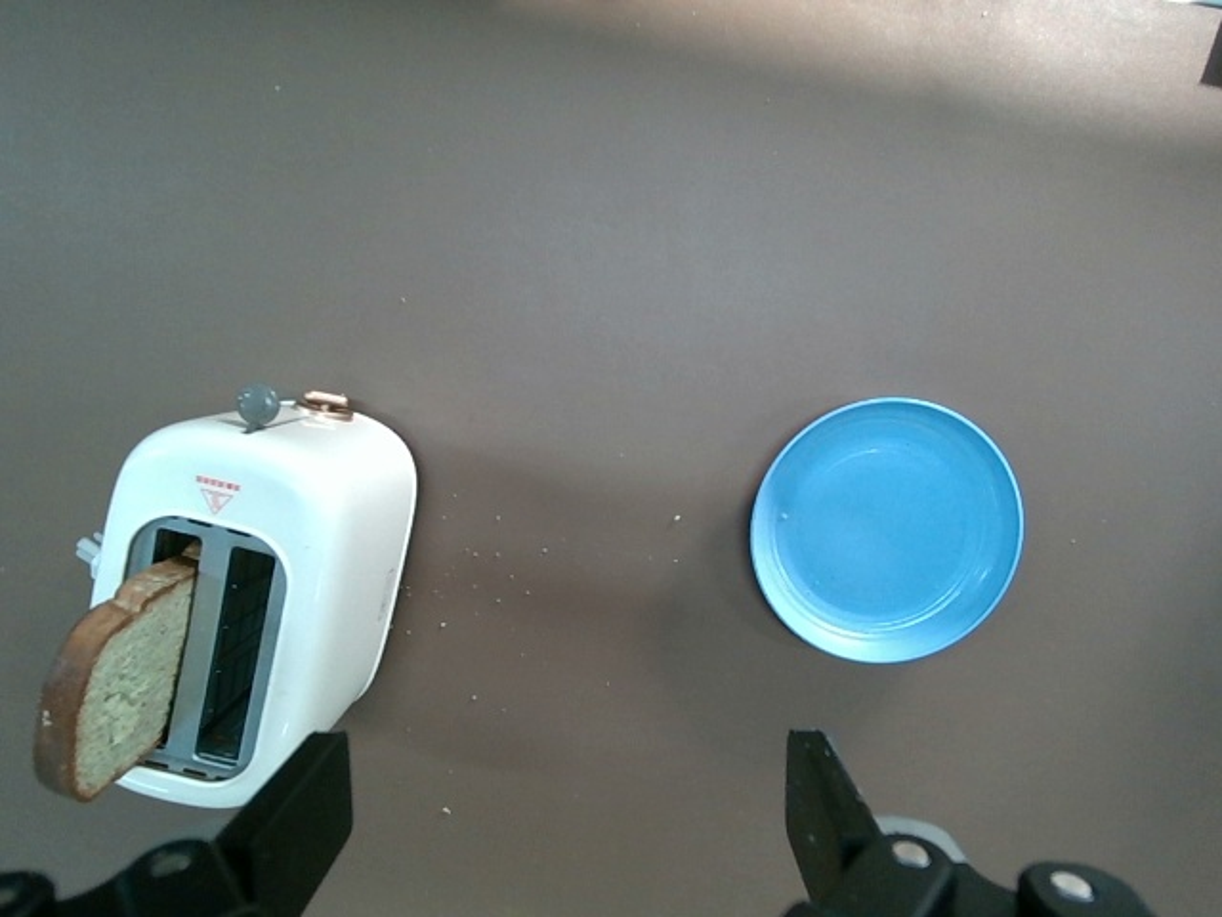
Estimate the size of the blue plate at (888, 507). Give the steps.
True size ≈ 19.9 cm
Opposite edges: (751, 530), (1022, 530)
Size in the image = 1022 - 751 = 271 px
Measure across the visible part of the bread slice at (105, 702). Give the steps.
True size ≈ 10.8 cm
Opposite edges: (83, 798), (135, 575)
Size in the image = √((135 - 83)² + (798 - 575)²) = 229 px
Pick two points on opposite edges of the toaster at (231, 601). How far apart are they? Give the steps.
True size ≈ 23.5 cm
Opposite edges: (191, 803), (273, 394)
Size in the image = √((273 - 191)² + (803 - 394)²) = 417 px
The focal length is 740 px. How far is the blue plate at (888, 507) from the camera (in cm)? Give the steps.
Distance = focal length × true size / size in the image = 740 × 19.9 / 271 = 54.3 cm
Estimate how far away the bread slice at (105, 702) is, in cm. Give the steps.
Distance = focal length × true size / size in the image = 740 × 10.8 / 229 = 34.9 cm
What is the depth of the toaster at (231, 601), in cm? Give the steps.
Distance = focal length × true size / size in the image = 740 × 23.5 / 417 = 41.7 cm
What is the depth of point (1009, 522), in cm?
54.2
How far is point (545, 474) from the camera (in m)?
0.56
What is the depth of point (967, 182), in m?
0.53
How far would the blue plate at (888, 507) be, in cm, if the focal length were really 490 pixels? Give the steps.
Distance = focal length × true size / size in the image = 490 × 19.9 / 271 = 36.0 cm
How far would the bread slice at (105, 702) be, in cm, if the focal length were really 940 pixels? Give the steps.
Distance = focal length × true size / size in the image = 940 × 10.8 / 229 = 44.3 cm
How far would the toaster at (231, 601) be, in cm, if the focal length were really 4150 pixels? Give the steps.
Distance = focal length × true size / size in the image = 4150 × 23.5 / 417 = 233.9 cm
